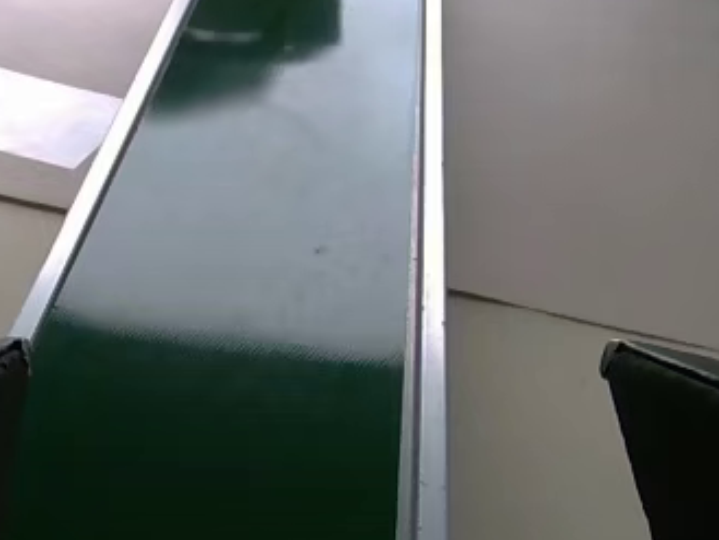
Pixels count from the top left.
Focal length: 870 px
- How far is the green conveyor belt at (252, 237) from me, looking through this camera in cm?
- 20.1 centimetres.
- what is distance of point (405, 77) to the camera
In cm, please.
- 25.6 centimetres.
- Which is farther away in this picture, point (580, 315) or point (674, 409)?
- Point (580, 315).
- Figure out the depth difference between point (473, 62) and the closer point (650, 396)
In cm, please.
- 26.5 centimetres.
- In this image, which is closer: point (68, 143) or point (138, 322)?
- Point (138, 322).
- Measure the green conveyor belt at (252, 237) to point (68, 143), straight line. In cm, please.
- 12.7 centimetres.
